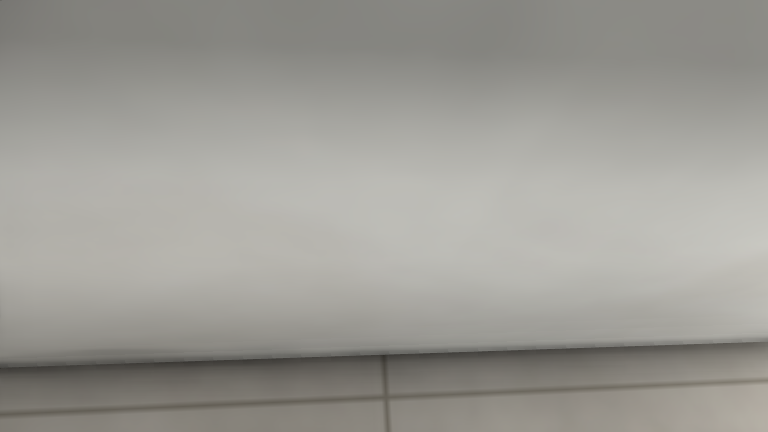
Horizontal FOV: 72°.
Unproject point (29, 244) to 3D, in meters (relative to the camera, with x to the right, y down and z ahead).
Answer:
(-0.208, 0.017, 0.309)

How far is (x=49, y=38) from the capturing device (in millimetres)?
175

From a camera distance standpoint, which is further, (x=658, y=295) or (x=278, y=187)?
(x=658, y=295)

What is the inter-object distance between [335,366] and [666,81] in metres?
0.487

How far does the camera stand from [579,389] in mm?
628

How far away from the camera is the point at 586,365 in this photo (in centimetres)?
64.3

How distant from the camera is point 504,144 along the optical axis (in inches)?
9.68

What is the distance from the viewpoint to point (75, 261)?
1.097 ft

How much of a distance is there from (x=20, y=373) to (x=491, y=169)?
0.572 meters

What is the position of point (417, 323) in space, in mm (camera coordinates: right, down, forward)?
(32, 104, 510)

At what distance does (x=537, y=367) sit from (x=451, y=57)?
527mm

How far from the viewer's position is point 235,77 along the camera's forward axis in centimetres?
19.6

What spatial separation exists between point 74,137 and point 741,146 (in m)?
0.308

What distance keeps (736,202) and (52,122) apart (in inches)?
14.17

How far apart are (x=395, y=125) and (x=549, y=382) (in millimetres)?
503

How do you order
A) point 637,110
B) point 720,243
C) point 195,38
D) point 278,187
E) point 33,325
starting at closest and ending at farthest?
1. point 195,38
2. point 637,110
3. point 278,187
4. point 720,243
5. point 33,325

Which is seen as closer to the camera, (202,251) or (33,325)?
(202,251)

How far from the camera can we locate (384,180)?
0.268m

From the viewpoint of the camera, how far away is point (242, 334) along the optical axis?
20.00 inches

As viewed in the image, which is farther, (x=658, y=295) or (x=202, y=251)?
(x=658, y=295)

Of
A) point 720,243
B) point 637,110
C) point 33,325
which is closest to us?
point 637,110

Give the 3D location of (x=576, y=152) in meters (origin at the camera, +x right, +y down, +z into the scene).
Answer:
(0.093, -0.031, 0.256)

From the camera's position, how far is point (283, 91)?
205 millimetres
